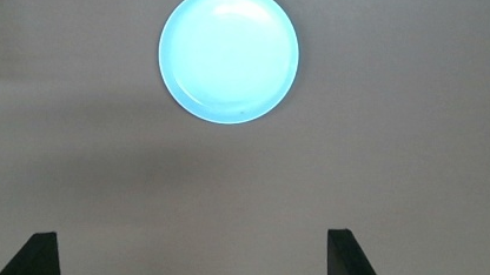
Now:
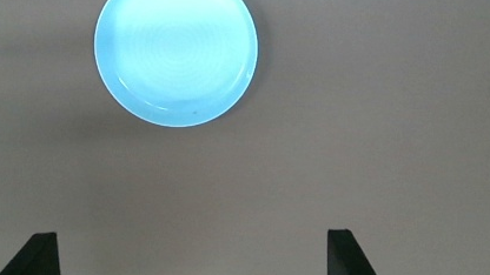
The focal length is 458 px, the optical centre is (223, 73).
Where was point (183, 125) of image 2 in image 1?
[231, 122]
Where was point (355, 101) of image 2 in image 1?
[380, 103]
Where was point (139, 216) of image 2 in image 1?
[188, 208]
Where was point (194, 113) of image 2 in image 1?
[241, 112]
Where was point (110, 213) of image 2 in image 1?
[162, 205]
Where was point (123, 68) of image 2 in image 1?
[180, 73]
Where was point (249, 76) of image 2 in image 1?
[289, 82]
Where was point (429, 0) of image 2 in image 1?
[442, 17]
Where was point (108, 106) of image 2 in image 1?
[166, 106]
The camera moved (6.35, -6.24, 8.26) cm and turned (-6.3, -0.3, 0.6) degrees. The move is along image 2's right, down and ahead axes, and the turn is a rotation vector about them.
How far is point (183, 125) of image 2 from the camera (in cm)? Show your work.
In image 1: (231, 122)
Lens distortion: small
Corrected for the turn = (231, 122) rotated by (6.3, 0.3, -0.6) degrees = (234, 71)
Shift in y = 71 − 125 = -54 px
Pixels from centre = 71 − 73 = -2 px
Depth = (focal length × move down − pixels from centre × move ahead) ÷ shift = (458 × (-6.24) − (-2) × 8.26) ÷ (-54) = (-2857.92 − (-16.52)) ÷ (-54) = -2841.4 ÷ (-54) = 52.6 cm
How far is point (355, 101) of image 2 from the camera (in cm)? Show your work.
In image 1: (380, 103)
Lens distortion: small
Corrected for the turn = (380, 103) rotated by (6.3, 0.3, -0.6) degrees = (383, 51)
Shift in y = 51 − 101 = -50 px
Pixels from centre = 51 − 73 = -22 px
Depth = (focal length × move down − pixels from centre × move ahead) ÷ shift = (458 × (-6.24) − (-22) × 8.26) ÷ (-50) = (-2857.92 − (-181.72)) ÷ (-50) = -2676.2 ÷ (-50) = 53.5 cm
